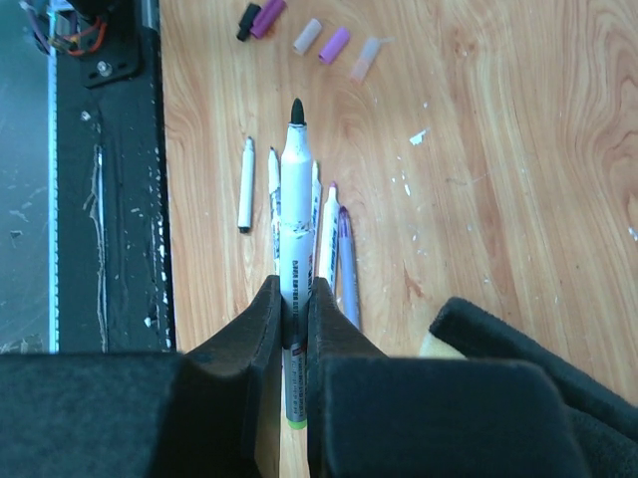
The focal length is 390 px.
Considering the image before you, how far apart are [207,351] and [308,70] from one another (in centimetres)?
31.0

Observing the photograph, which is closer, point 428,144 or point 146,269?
point 428,144

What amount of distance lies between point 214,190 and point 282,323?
0.822ft

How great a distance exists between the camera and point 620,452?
190 mm

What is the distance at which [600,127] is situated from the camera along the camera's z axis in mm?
272

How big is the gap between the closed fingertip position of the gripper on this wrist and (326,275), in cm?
14.9

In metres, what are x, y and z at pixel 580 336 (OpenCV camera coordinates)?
(0.177, 0.067, 0.256)

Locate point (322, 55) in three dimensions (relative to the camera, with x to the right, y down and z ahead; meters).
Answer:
(0.005, -0.154, 0.329)

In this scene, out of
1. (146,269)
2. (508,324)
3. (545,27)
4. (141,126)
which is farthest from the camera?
(141,126)

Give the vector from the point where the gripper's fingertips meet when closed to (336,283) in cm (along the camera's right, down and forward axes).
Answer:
(2.2, 1.7, 15.3)

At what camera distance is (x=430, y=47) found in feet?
1.030

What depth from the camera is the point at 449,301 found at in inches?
10.78

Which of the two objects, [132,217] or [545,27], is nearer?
[545,27]

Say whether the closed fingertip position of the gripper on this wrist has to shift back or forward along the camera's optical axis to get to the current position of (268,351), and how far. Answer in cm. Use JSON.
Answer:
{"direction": "back", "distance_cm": 6.8}

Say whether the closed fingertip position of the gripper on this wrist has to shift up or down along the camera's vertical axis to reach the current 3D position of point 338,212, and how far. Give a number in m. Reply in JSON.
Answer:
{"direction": "up", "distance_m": 0.038}

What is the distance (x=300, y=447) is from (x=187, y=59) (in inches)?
14.23

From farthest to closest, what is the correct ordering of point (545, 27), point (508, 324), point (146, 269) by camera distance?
point (146, 269), point (545, 27), point (508, 324)

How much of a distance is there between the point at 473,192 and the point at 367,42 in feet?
0.513

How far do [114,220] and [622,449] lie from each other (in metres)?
0.407

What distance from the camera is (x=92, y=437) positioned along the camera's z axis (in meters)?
0.030

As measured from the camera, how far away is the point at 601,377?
0.820 feet

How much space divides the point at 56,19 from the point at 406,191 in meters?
0.436

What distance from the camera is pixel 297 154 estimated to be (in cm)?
10.2

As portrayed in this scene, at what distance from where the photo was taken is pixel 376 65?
323 millimetres

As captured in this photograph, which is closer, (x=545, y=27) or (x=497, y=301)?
(x=497, y=301)

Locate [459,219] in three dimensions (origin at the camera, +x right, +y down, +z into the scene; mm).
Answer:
(106, -13, 288)

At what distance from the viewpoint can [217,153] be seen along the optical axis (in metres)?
0.350
